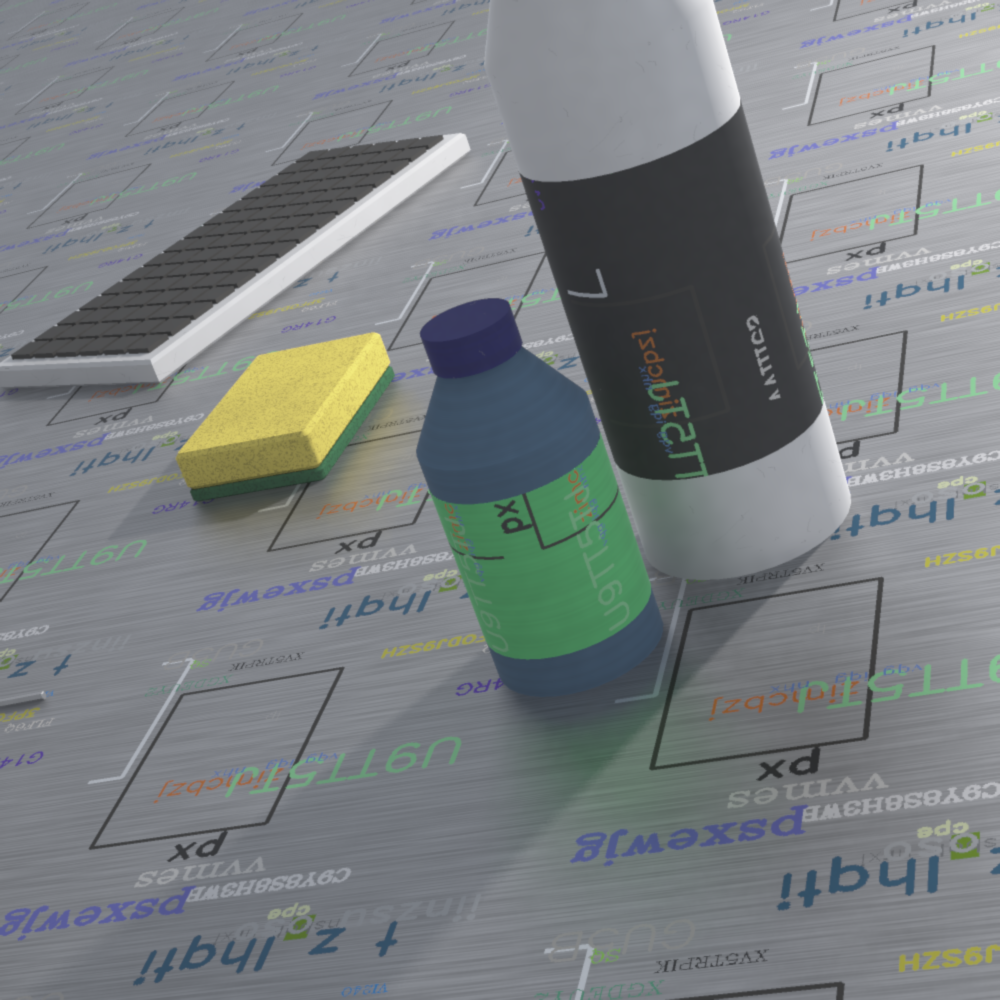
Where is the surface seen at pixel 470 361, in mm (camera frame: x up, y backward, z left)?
(43, -644, 9)

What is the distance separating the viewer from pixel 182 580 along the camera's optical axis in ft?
2.815

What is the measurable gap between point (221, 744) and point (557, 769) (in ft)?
0.462

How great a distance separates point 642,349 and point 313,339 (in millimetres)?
419

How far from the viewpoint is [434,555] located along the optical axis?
0.804 meters

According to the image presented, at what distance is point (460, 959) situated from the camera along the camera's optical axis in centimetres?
57.4

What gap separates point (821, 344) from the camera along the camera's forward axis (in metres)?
0.864

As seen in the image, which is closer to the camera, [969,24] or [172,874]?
[172,874]

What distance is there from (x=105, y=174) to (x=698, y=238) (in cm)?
97.3

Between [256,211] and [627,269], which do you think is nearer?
[627,269]

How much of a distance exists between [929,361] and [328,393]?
26.8 cm

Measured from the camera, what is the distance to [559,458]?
649mm

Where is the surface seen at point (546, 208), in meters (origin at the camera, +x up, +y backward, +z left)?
(0.094, -0.674, -0.015)

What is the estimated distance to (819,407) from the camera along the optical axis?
712mm

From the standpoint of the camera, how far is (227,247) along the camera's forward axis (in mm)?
1212

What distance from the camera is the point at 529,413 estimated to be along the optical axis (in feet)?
2.122
